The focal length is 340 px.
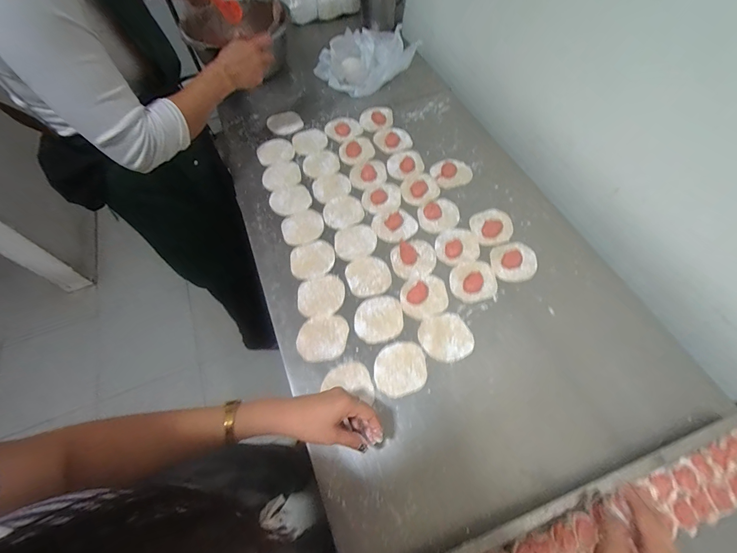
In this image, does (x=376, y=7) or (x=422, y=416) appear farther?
(x=376, y=7)

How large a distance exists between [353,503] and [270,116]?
0.89m

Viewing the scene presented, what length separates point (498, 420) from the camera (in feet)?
1.66

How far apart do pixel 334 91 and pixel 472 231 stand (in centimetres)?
55.2

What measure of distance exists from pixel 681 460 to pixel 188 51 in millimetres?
1373

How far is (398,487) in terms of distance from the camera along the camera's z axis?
472mm

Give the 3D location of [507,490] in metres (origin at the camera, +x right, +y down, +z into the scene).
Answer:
(0.191, 0.292, 0.468)

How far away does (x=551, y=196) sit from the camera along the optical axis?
701 millimetres

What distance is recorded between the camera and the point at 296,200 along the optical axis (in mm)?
748

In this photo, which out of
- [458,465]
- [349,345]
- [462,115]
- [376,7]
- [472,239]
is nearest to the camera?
[458,465]

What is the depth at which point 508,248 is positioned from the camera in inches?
25.84

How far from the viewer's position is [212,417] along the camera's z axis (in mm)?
385

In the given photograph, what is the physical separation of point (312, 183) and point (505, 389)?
56.9 centimetres

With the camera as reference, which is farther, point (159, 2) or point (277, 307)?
point (159, 2)

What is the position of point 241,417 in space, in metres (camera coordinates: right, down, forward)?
(-0.146, 0.163, 0.393)

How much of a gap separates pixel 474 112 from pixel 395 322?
1.927ft

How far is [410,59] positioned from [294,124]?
0.38m

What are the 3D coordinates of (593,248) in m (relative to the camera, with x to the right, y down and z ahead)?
(0.432, -0.053, 0.656)

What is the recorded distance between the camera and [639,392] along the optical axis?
1.718 feet

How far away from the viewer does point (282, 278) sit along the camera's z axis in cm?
65.0

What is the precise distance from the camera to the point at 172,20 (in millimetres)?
1093

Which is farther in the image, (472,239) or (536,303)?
(472,239)

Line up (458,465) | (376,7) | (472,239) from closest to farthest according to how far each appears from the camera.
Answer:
(458,465)
(472,239)
(376,7)
